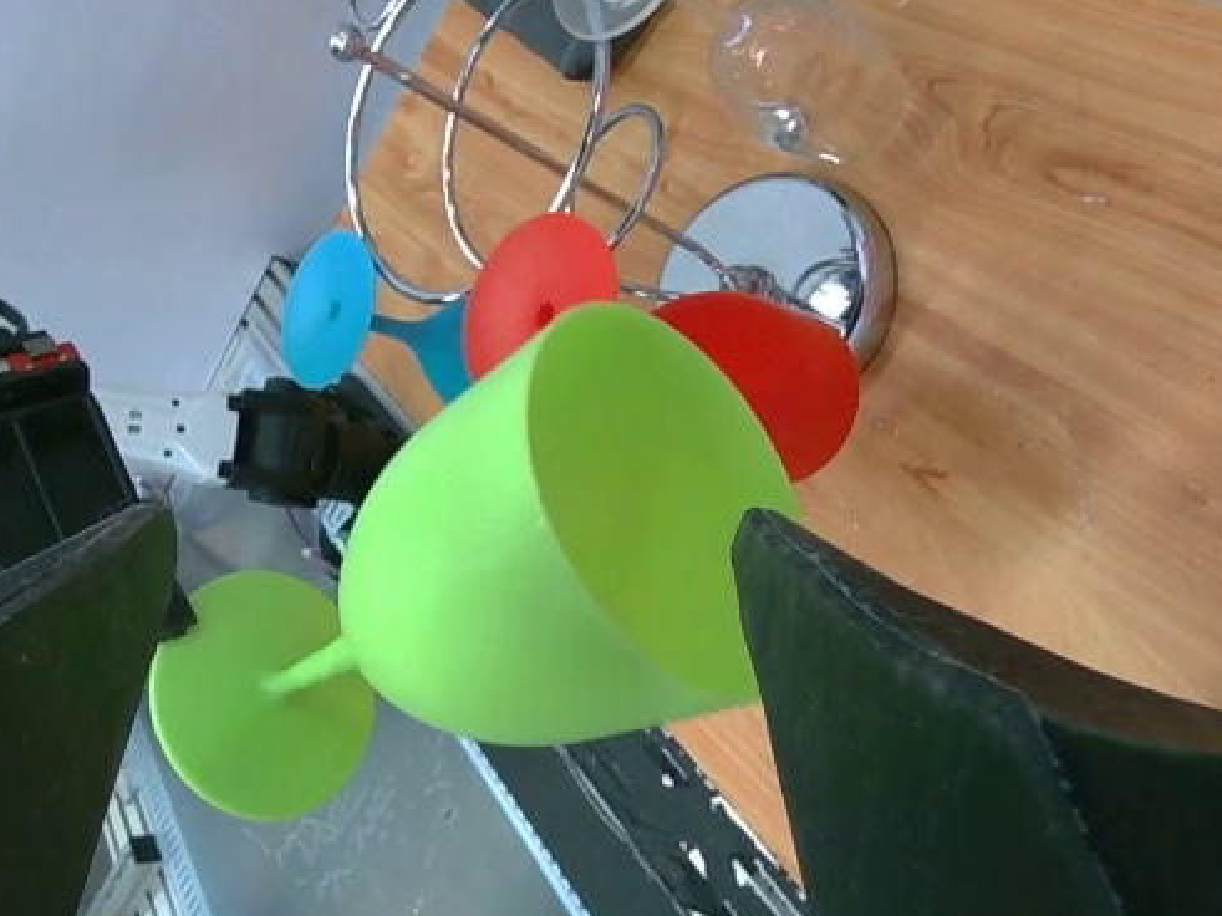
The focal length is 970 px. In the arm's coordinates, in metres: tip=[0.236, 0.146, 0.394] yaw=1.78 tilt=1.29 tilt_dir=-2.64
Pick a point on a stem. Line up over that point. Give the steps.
Stem: at (327, 658)
Where the gripper would land: (521, 544)
Error right in the picture ≈ -0.116 m
Error up in the picture ≈ -0.013 m
Picture right, in the arm's axes = (cos(yaw), sin(yaw)) = (cos(1.78), sin(1.78)) = (-0.208, 0.978)
Picture up, in the arm's axes = (-sin(yaw), cos(yaw)) = (-0.978, -0.208)
Move = error right · picture right + error up · picture up = -0.116 · (-0.208, 0.978) + (-0.013) · (-0.978, -0.208) = (0.037, -0.111) m
Target = tip + move = (0.236, 0.146) + (0.037, -0.111) = (0.273, 0.035) m
Distance to move = √(0.037² + (-0.111)²) = 0.117 m
Lined up to begin with (within 0.02 m)? 0.117 ≥ 0.02, so no
